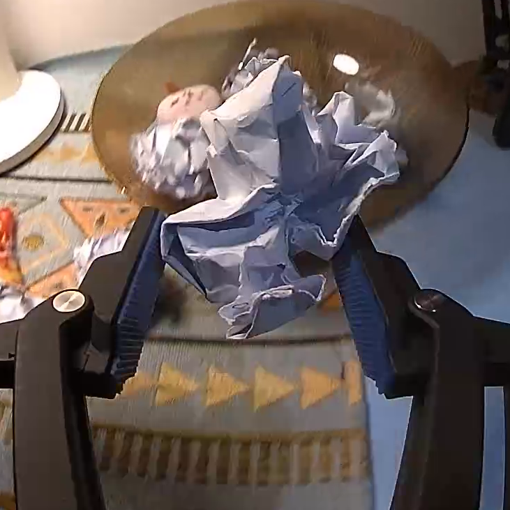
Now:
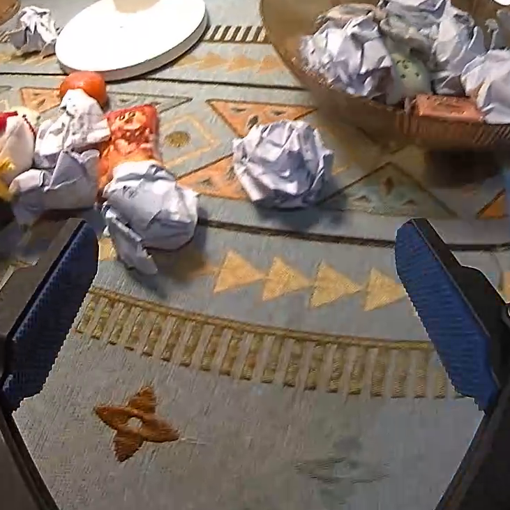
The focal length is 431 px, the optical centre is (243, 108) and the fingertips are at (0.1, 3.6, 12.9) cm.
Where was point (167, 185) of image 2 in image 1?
[13, 302]
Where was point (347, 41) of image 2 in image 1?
[173, 142]
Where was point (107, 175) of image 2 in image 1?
out of view
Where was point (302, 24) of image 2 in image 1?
[146, 112]
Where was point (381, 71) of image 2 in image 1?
[209, 169]
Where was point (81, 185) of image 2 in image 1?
out of view
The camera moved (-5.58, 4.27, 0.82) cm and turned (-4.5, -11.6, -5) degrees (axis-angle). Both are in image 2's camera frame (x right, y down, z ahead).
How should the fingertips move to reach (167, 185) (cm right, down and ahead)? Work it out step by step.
Match in image 1: (13, 302)
Lens distortion: too large to triangulate
Estimated depth ≈ 22.7 cm
Right of the camera ≈ -4.1 cm
Down from the camera ≈ 4.2 cm
From the fingertips = (right, down, depth) − fingertips = (-4.1, 4.2, 22.7) − (0.1, 3.6, 12.9) = (-4.2, 0.6, 9.8) cm
Between the fingers? no
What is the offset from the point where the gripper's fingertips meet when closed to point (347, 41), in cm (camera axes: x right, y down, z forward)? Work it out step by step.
Match in image 1: (173, 142)
Lens distortion: small
With the camera's turn undone = (173, 142) rotated by (4.5, 11.6, 5) degrees = (260, 105)
Disparity in x = 260 − 347 = -87 px
Pixels from centre = 260 − 243 = 17 px
Depth = (focal length × move right − pixels from centre × move ahead) ÷ disparity = (431 × (-5.58) − 17 × 0.82) ÷ (-87) = (-2404.98 − 13.94) ÷ (-87) = -2418.92 ÷ (-87) = 27.8 cm
Right of the camera = (x − centre x) × depth ÷ focal length = (347 − 243) × 27.8 ÷ 431 = 6.7 cm
Down from the camera = (y − centre y) × depth ÷ focal length = (41 − 108) × 27.8 ÷ 431 = -4.3 cm
From the fingertips = (right, down, depth) − fingertips = (6.7, -4.3, 27.8) − (0.1, 3.6, 12.9) = (6.6, -7.9, 14.9) cm
Between the fingers? no
